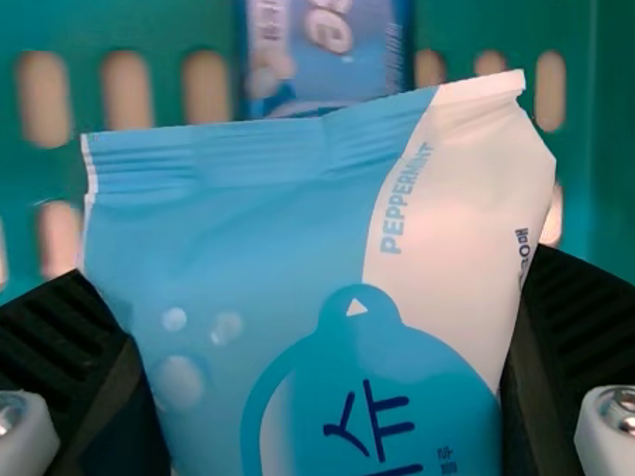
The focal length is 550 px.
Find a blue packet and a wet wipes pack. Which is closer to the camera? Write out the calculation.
Blue packet: at (323, 10), depth ~ 11.2 cm
Wet wipes pack: at (316, 335), depth ~ 8.3 cm
Compare the depths: 8.3 < 11.2
Answer: wet wipes pack
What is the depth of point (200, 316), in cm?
8.3
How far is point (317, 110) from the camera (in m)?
0.11
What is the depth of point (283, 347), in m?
0.08
